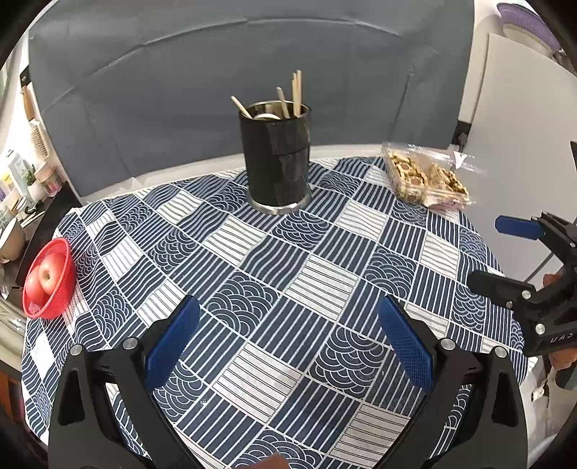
the dark utensil holder at (276, 159) depth estimate: 11.6 in
range to the patterned cloth at (289, 289): 10.9 in
the spot at pixel (248, 228) range from camera: 13.6 in
farther from camera (the spot at pixel (137, 163) vs the spot at pixel (167, 81)): The spot at pixel (137, 163)
deeper of the spot at pixel (252, 299) and the spot at pixel (343, 171): The spot at pixel (343, 171)
